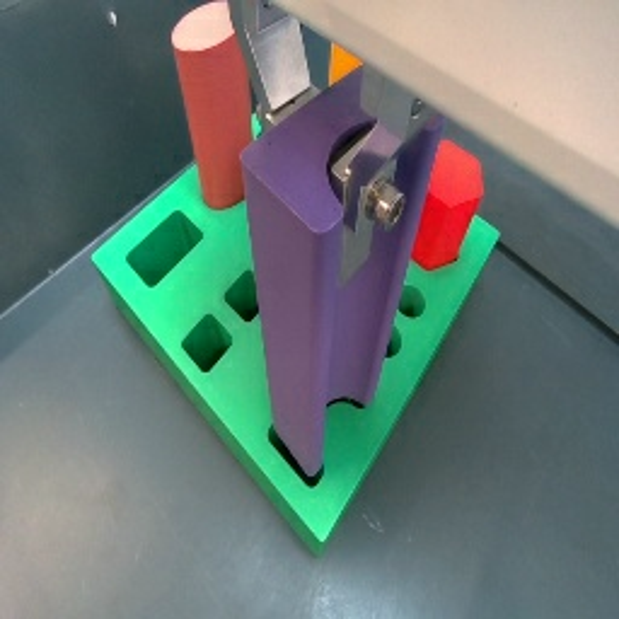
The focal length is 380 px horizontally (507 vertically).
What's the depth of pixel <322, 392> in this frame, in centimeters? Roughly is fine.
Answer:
17 centimetres
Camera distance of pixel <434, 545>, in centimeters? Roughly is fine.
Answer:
25 centimetres
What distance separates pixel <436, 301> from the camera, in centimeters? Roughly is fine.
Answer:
27 centimetres
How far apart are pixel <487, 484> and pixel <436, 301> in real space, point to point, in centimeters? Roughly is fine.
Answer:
11 centimetres
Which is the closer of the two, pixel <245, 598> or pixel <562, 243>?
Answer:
Pixel <245, 598>
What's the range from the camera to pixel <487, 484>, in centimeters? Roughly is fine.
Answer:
27 centimetres
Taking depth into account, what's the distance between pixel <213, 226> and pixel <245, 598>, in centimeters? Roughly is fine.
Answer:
20 centimetres
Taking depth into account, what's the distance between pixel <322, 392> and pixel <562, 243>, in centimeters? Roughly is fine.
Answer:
28 centimetres
